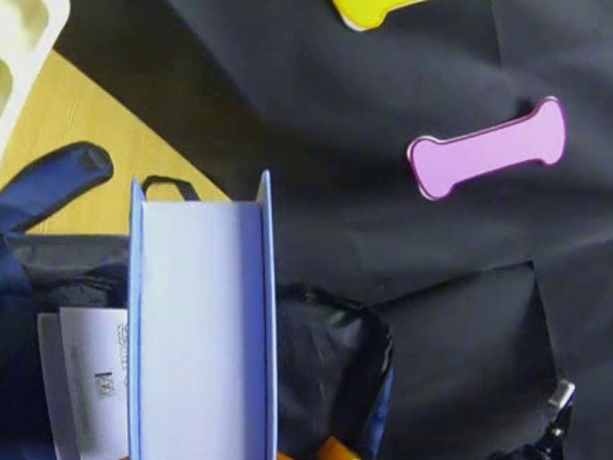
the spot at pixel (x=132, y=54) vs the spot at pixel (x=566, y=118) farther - The spot at pixel (x=566, y=118).
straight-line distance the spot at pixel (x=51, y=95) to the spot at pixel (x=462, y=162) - 646mm.
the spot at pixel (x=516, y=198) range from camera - 864mm.
